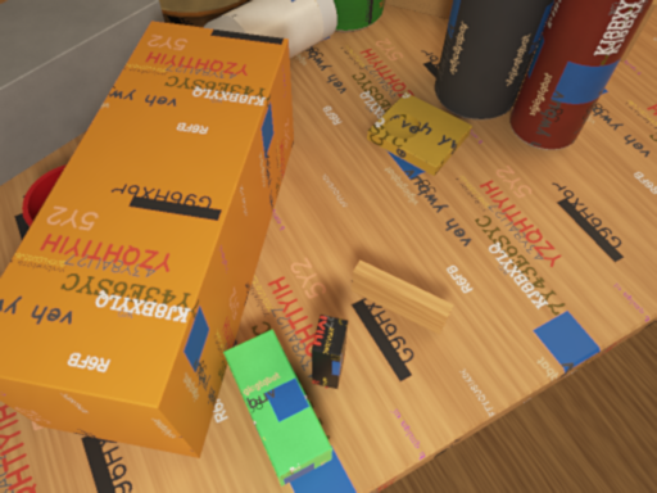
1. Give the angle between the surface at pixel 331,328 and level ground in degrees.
0
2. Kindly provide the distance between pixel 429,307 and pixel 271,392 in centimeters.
10.2
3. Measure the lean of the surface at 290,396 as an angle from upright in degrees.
90
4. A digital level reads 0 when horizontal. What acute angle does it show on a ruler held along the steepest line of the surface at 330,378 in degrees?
90
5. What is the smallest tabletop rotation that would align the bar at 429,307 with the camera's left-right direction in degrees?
29
